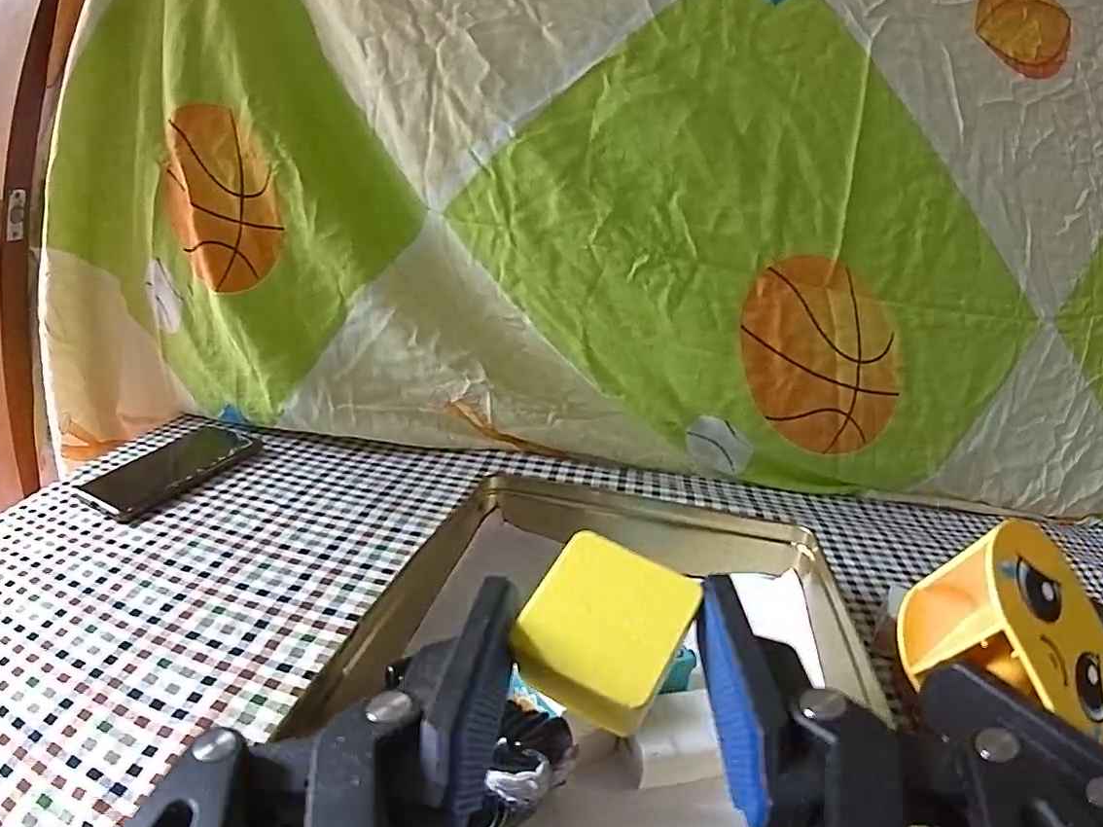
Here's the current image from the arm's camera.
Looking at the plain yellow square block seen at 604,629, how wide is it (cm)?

About 2.9 centimetres across.

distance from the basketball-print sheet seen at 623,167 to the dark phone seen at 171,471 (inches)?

Best guess: 15.8 inches.

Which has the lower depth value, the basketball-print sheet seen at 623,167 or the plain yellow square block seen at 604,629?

The plain yellow square block, I think.

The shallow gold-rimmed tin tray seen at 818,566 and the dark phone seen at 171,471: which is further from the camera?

It's the dark phone.

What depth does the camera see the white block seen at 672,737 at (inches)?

It's about 7.8 inches away.

